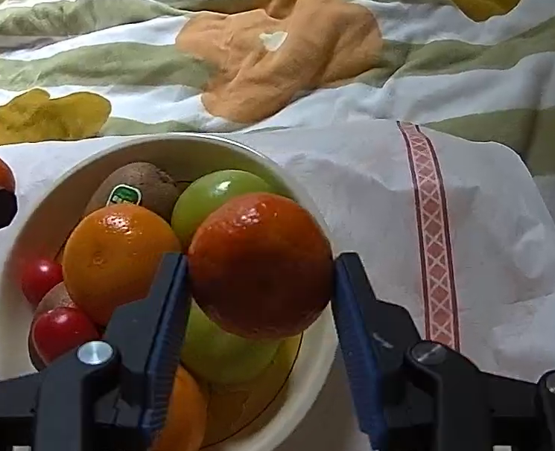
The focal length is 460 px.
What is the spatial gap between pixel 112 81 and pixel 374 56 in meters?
0.354

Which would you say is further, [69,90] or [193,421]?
[69,90]

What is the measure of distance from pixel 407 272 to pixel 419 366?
16.6cm

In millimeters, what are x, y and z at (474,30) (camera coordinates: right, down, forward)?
(259, -242, 513)

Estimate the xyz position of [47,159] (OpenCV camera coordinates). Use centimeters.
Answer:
(-17.9, -4.7, 32.1)

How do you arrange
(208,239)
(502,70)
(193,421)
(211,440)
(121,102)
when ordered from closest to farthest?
(208,239)
(193,421)
(211,440)
(502,70)
(121,102)

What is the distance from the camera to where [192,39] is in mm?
582

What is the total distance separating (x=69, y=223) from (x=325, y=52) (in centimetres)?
39.0

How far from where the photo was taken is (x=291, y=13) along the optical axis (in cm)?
59.3

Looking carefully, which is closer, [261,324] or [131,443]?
[131,443]

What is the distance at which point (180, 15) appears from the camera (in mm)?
627

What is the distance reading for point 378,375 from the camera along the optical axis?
3.01 inches

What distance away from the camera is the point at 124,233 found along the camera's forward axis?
0.191 metres

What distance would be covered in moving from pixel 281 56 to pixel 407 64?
0.513ft

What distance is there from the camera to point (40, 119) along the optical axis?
1.903 ft

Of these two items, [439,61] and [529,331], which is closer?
[529,331]

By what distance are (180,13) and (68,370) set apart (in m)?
0.662

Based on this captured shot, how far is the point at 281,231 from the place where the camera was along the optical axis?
109 mm

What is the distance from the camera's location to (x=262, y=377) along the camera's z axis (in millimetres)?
219

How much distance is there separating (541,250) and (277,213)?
0.555 feet

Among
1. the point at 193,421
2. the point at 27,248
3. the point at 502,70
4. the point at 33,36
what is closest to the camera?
the point at 193,421

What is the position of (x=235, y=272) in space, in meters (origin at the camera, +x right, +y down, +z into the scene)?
(-0.010, 0.011, 0.107)

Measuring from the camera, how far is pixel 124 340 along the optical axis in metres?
0.084
